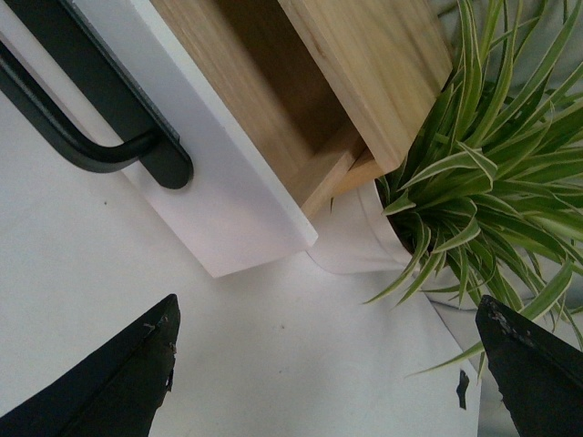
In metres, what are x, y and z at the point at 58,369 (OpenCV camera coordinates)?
(-0.156, 0.098, 0.240)

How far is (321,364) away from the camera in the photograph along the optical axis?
0.406 metres

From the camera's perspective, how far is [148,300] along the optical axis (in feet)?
0.965

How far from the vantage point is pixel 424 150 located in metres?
0.344

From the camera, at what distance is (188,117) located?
0.478ft

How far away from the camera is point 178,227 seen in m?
0.194

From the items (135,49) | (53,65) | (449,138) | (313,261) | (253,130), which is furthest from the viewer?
(313,261)

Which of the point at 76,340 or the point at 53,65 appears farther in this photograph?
the point at 76,340

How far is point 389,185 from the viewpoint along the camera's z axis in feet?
1.173

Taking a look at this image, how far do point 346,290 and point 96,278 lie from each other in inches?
11.91

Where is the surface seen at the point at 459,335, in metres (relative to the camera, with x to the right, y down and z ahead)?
(0.294, 0.198, 0.631)

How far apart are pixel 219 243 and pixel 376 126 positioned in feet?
0.346

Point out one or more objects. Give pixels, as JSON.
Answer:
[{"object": "striped-leaf plant", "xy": [492, 164]}]

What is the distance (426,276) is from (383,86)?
16.1 centimetres

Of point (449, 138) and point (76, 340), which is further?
point (449, 138)

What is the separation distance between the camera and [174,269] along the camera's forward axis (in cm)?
31.8

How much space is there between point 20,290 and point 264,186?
200 mm

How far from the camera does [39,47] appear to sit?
158 mm
